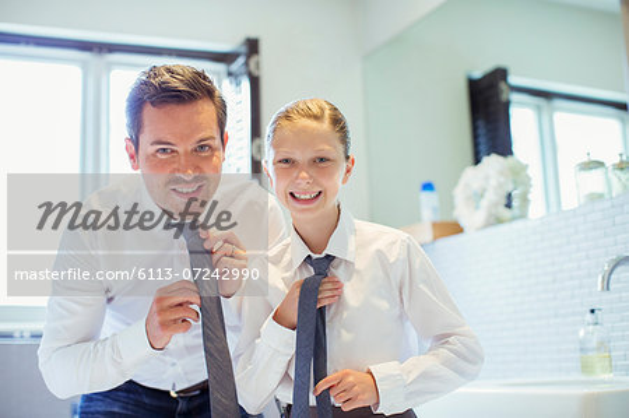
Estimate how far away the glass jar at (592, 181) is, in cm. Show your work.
Edge pixels: (589, 151), (594, 201)
Physical size ~ 14.3 cm
Size in pixels = sqrt((594 - 589)**2 + (201 - 151)**2) = 50 px
Focal length ~ 690 px
Distance from the camera = focal length * physical size / size in pixels = 690 * 14.3 / 50 = 197.3 cm
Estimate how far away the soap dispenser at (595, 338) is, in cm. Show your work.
Edge pixels: (592, 307), (597, 377)
Physical size ~ 18.5 cm
Size in pixels = sqrt((597 - 592)**2 + (377 - 307)**2) = 70 px
Distance from the camera = focal length * physical size / size in pixels = 690 * 18.5 / 70 = 182.4 cm
